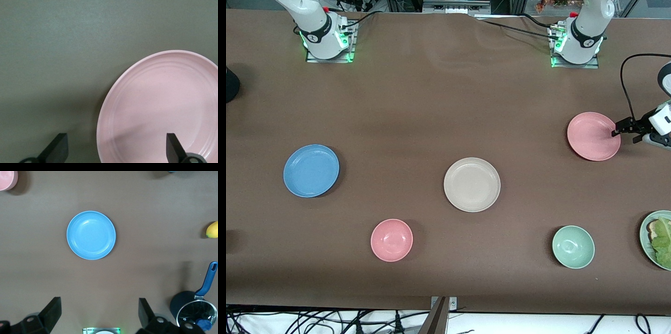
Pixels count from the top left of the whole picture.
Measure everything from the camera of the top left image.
Operator: How far ahead of the fingertips is the pink plate @ (169, 106), measured along the gripper's pointing direction, in m? Return JSON.
Robot: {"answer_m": 0.070}
Operator: Left or right of the gripper: the pink plate @ (169, 106)? Return JSON.
Robot: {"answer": "right"}
Operator: Check the wrist cam and decide if the hand goes up or down to aim at the pink plate @ (169, 106). Return JSON.
Robot: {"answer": "up"}
